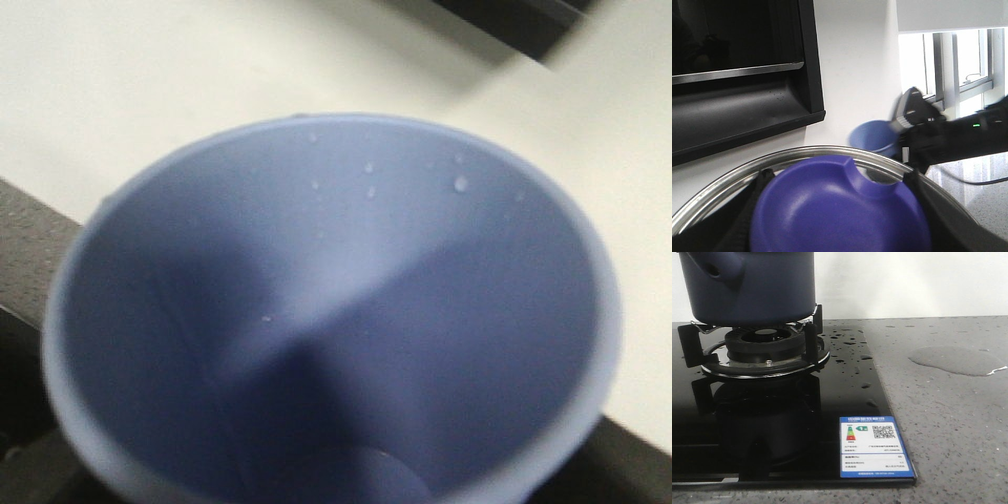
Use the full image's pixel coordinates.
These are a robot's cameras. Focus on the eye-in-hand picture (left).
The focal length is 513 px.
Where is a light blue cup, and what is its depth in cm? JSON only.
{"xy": [337, 315], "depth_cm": 13.4}
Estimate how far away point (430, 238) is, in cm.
11.4
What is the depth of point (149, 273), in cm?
9.8
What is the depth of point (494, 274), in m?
0.104
